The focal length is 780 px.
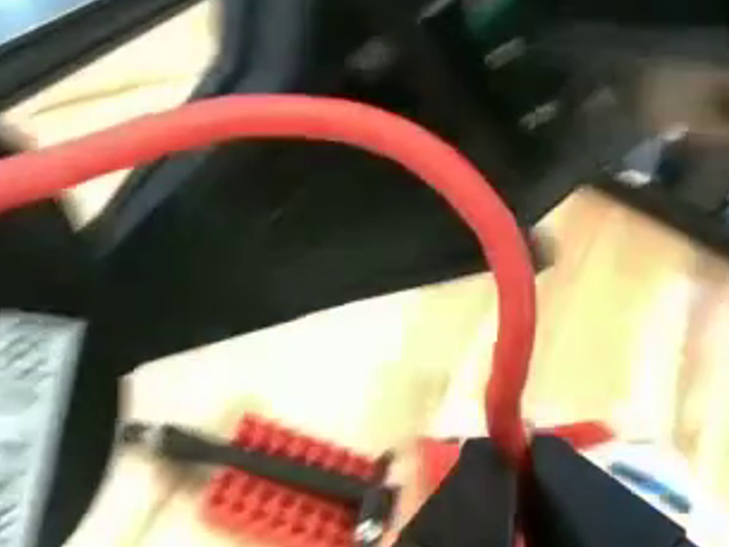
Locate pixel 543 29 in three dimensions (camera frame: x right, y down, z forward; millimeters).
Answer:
(23, -31, 101)

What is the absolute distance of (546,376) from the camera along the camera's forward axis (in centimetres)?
39.2

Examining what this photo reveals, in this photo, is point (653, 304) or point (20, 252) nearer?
point (20, 252)

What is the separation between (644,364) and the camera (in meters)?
0.417

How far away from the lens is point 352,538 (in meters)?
0.283

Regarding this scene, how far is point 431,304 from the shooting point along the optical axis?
40.8 centimetres

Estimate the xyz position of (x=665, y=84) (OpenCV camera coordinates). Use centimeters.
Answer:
(3.3, -2.0, 8.3)

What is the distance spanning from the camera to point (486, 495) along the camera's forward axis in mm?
79

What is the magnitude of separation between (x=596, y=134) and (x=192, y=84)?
1.339 ft

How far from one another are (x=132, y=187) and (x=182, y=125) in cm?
4.3

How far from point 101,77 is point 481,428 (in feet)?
0.971

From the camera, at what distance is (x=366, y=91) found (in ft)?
0.361

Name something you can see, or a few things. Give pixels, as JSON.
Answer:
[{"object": "red wire", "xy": [254, 120]}]

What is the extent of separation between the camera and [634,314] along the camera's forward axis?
0.446 meters

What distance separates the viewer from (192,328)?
12.2cm

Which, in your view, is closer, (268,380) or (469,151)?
(469,151)

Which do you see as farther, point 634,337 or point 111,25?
point 111,25
